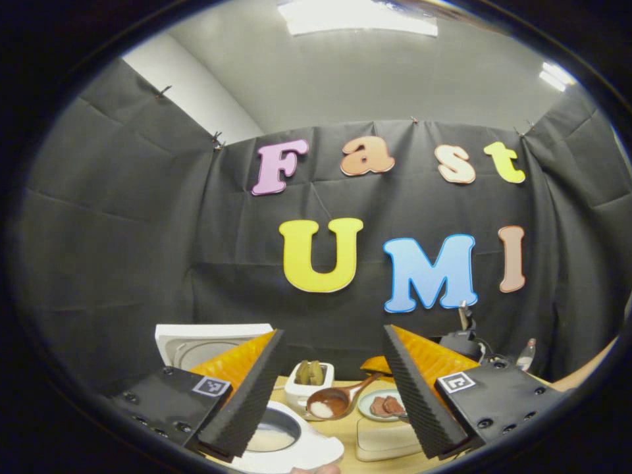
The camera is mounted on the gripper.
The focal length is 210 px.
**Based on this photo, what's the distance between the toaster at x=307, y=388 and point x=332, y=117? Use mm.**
~2743 millimeters

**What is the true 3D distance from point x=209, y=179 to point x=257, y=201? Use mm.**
~401 millimeters

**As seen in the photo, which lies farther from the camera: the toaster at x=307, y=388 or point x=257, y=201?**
point x=257, y=201

